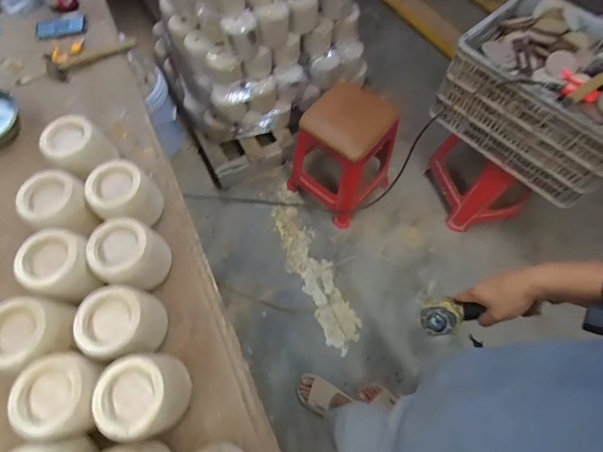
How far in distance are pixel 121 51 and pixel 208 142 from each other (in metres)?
0.492

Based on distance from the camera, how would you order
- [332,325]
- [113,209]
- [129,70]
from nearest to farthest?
1. [113,209]
2. [129,70]
3. [332,325]

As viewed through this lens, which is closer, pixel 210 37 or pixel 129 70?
pixel 129 70

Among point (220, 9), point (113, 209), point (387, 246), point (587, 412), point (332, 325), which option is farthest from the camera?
point (387, 246)

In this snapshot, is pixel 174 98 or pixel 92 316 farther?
pixel 174 98

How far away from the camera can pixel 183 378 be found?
64.2 centimetres

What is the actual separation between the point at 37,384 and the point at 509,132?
49.70 inches

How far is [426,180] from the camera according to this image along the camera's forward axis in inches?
57.79

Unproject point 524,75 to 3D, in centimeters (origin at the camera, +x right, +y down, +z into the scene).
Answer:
(58.7, -39.5, 88.5)

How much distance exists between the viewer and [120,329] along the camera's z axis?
618mm

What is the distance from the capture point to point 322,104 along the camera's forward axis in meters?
1.148

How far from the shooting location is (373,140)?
47.12 inches

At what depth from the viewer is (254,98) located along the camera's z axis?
1380mm

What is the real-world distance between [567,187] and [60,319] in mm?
1291

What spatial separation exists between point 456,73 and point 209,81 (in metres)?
0.867

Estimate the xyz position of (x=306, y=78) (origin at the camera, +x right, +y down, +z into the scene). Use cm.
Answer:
(2.2, -63.5, 144.4)

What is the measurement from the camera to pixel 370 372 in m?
1.244

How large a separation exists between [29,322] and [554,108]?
124.6cm

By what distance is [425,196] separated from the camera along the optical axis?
4.751ft

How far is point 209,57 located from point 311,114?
0.412 meters

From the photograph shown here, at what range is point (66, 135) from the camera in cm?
76.3

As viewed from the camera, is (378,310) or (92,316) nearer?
(92,316)

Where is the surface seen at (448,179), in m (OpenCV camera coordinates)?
(0.601, -0.188, 1.377)
